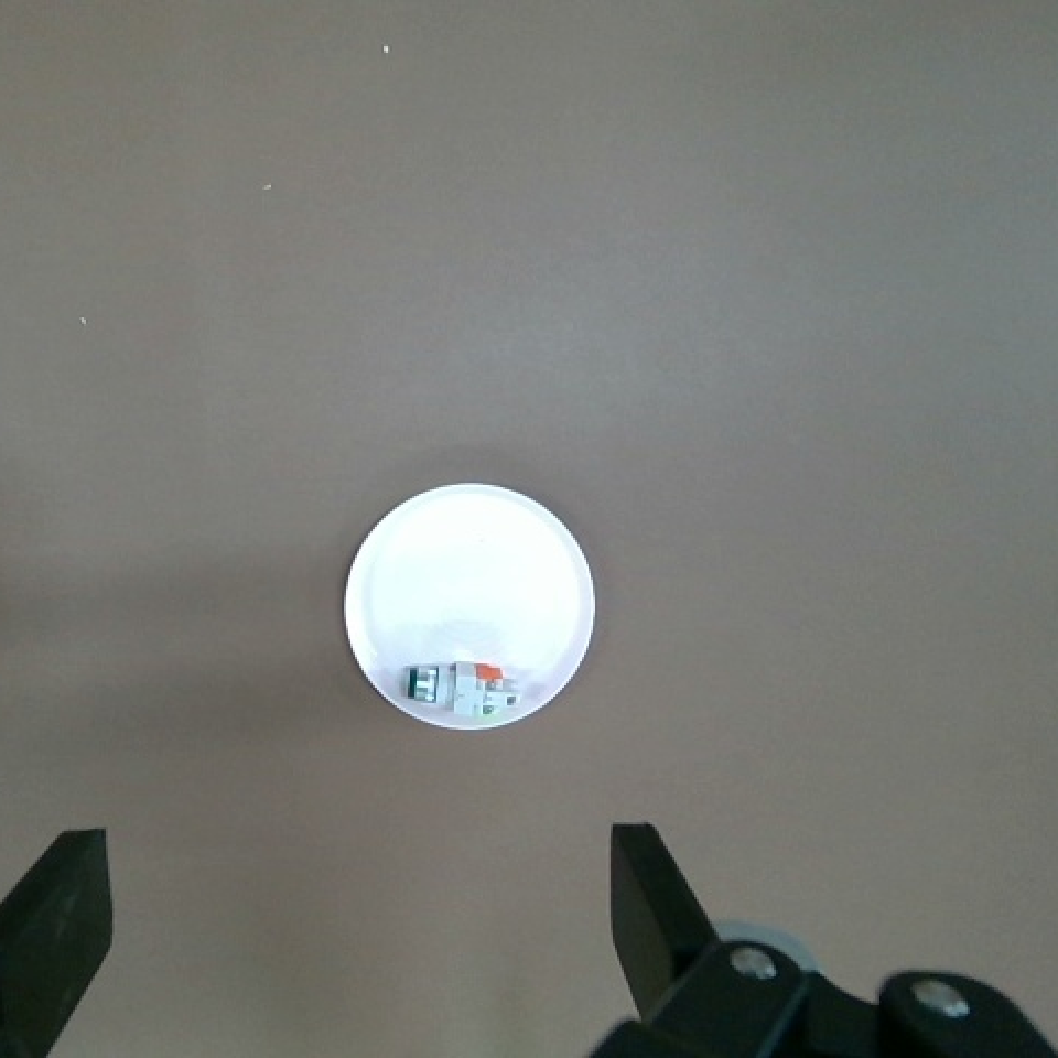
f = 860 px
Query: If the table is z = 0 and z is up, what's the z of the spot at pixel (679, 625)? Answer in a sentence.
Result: Measured up from the table, the spot at pixel (679, 625) is at 0.0 cm.
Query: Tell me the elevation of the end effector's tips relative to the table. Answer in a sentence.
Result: The tool tip's height over the table is 48.3 cm.
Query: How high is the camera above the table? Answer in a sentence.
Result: The lens's height over the table is 63.9 cm.
